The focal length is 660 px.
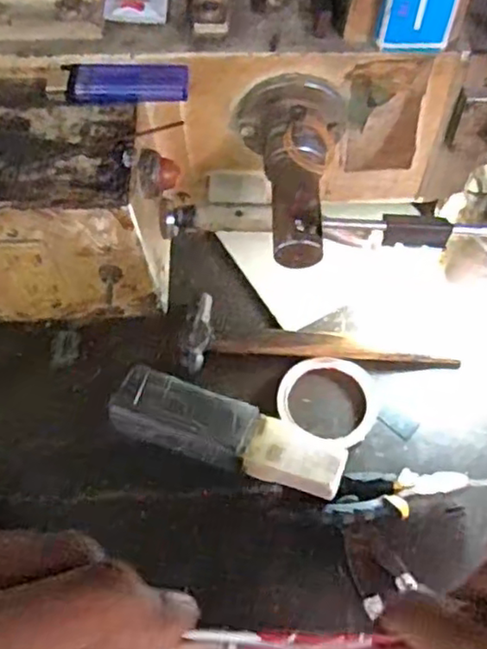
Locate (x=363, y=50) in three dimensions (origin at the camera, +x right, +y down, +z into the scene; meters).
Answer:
(0.072, -0.165, 0.385)

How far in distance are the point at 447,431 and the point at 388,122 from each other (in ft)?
1.022

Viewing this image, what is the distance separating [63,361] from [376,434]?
309 millimetres

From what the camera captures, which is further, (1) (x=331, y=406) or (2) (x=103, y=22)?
(1) (x=331, y=406)

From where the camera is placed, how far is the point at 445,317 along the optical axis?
2.225 ft

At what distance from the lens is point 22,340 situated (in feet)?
2.184

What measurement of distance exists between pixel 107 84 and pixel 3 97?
2.48 inches

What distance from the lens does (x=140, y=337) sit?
0.634 meters

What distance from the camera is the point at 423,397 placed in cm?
62.7

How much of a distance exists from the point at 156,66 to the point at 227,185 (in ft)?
0.353

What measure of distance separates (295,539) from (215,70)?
377 mm

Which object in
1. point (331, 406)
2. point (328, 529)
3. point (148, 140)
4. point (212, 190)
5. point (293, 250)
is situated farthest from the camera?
point (331, 406)

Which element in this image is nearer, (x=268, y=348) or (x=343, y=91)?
(x=343, y=91)

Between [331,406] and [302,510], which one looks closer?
[302,510]

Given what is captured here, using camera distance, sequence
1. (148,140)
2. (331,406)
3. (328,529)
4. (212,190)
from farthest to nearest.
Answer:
(331,406), (328,529), (212,190), (148,140)

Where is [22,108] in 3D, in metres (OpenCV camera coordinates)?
(-0.129, -0.127, 0.389)

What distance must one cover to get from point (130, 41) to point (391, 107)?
0.549 ft

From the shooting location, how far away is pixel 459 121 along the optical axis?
42.0 centimetres

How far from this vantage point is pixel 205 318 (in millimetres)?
648

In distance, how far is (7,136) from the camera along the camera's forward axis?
379 mm

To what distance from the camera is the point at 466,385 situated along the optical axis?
0.631 meters

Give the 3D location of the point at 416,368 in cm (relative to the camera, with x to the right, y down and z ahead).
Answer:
(17.2, 4.4, 64.2)

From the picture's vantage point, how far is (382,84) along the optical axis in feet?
1.318
